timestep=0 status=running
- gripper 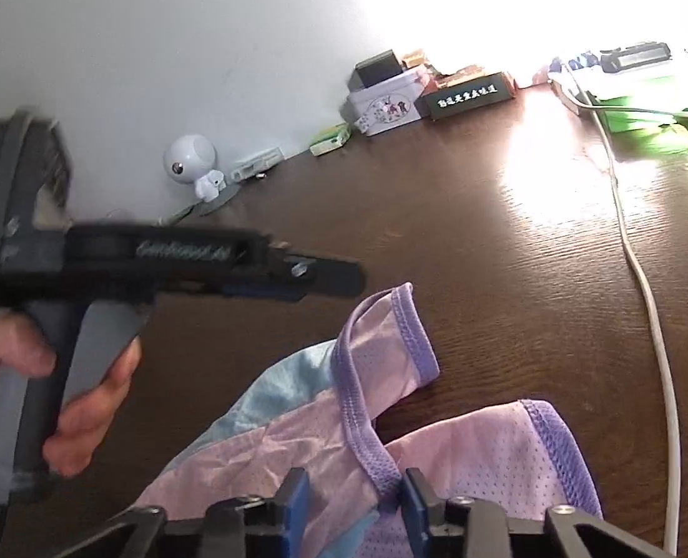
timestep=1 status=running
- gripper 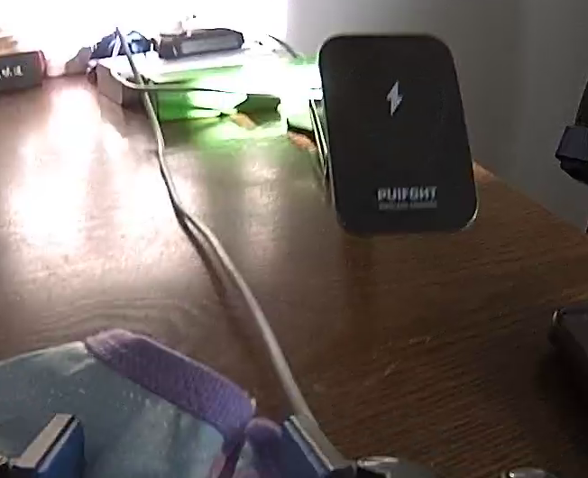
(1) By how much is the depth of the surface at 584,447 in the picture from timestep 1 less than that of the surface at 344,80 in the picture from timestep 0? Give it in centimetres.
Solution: 45.5 cm.
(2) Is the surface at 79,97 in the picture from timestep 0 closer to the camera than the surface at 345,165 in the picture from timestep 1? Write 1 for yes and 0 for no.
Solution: 0
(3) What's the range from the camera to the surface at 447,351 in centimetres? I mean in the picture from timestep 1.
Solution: 24.1 cm.
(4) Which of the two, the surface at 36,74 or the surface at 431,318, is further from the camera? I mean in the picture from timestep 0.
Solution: The surface at 36,74.
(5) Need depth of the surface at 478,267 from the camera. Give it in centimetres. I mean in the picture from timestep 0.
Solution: 26.0 cm.
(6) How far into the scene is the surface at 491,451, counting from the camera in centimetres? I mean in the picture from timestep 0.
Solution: 13.4 cm.
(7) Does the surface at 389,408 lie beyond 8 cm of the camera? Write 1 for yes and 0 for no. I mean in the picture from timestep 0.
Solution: 1
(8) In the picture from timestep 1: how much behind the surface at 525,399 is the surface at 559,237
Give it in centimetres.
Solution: 11.5 cm.
